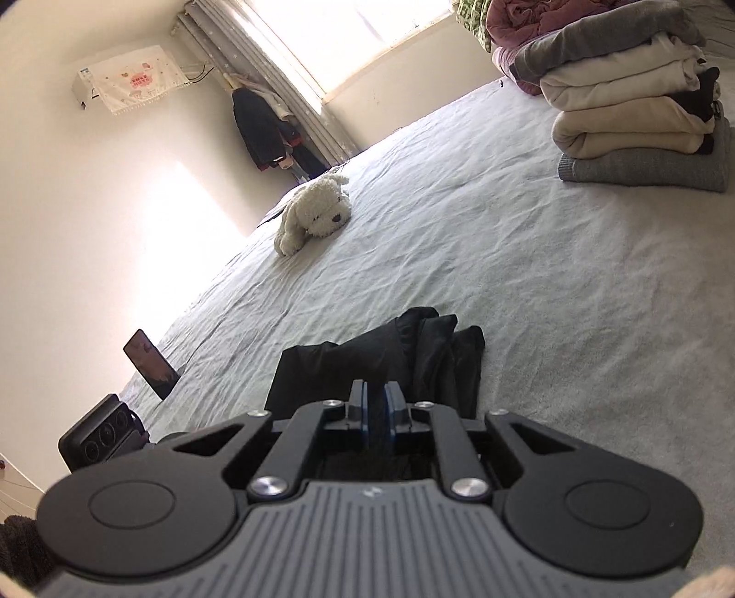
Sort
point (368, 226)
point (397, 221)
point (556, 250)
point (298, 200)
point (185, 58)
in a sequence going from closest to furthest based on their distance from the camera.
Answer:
point (556, 250) → point (397, 221) → point (368, 226) → point (298, 200) → point (185, 58)

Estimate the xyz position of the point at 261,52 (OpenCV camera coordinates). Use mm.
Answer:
(-884, -2062, 2121)

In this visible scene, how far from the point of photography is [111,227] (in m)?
1.644

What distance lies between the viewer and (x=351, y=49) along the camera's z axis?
219.5 cm

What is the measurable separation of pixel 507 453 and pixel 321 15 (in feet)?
10.227

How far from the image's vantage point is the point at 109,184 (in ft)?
5.366

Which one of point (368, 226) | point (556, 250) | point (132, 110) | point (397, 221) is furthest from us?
point (132, 110)

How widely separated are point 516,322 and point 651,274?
11.0 centimetres

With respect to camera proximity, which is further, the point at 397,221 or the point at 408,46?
the point at 408,46

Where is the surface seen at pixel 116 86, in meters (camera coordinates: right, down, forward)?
(-1.769, -1.527, 1.511)

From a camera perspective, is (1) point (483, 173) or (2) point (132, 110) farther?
(2) point (132, 110)

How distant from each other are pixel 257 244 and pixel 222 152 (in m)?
1.504

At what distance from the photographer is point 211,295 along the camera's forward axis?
122.2cm

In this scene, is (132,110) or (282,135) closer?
(132,110)

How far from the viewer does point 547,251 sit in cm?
26.7

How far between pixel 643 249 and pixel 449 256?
0.209m

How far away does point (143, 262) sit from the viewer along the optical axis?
179.9 centimetres

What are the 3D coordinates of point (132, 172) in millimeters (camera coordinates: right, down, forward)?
(-1607, -896, 1777)

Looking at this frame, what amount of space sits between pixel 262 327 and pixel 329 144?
245.4 cm

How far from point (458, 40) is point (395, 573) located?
2.674 m

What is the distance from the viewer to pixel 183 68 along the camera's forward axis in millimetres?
2093

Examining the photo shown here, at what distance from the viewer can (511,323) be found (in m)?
0.235

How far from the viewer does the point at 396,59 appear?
207.7 centimetres
